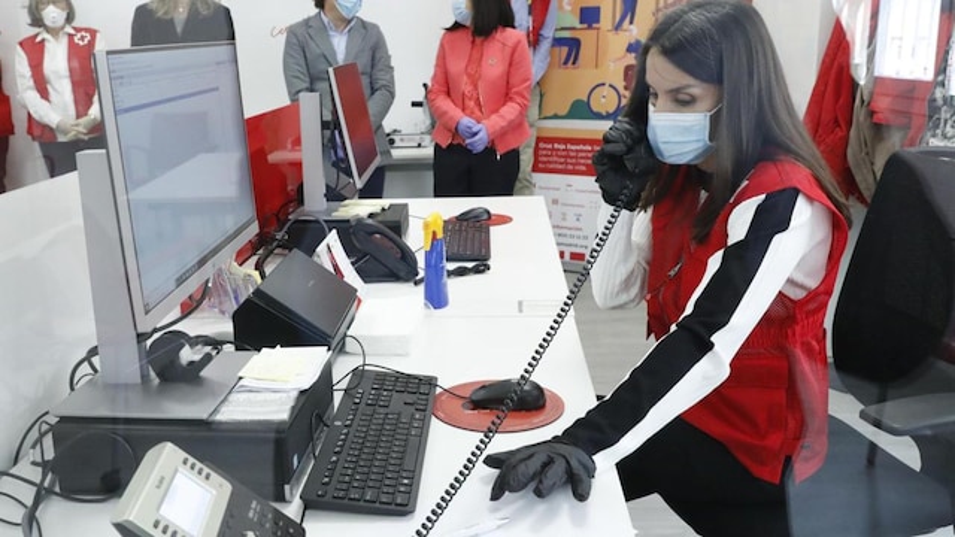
Operator: The desktop computer tower at (199, 437) — depth?
1. 2.22 meters
2. 1.58 meters
3. 1.12 meters
4. 0.80 meters
Robot: 2
Operator: The black keyboard at (373, 446) — depth?
1. 1.05 meters
2. 0.40 meters
3. 1.72 meters
4. 0.65 meters
Robot: 3
Operator: The white and black striped sleeve at (709, 324) — depth?
1. 1.79 meters
2. 1.02 meters
Robot: 1
Operator: The computer monitor at (163, 191) — depth?
1. 1.02 meters
2. 0.38 meters
3. 0.62 meters
4. 1.67 meters
Robot: 4
Operator: The surface at (882, 218) — depth?
1. 2.19 meters
2. 20.63 meters
3. 9.77 meters
4. 4.62 meters
Robot: 1
Operator: The monitor stand at (157, 396) — depth?
1. 1.12 meters
2. 0.76 meters
3. 1.65 meters
Robot: 3
Operator: So is the surface at (731, 149) further from the camera than 3.4 meters, would you say?
1. Yes
2. No
Robot: 2
Operator: How far off is the surface at (916, 184) from whoever took this picture?
1. 2.13 meters
2. 1.20 meters
Robot: 1
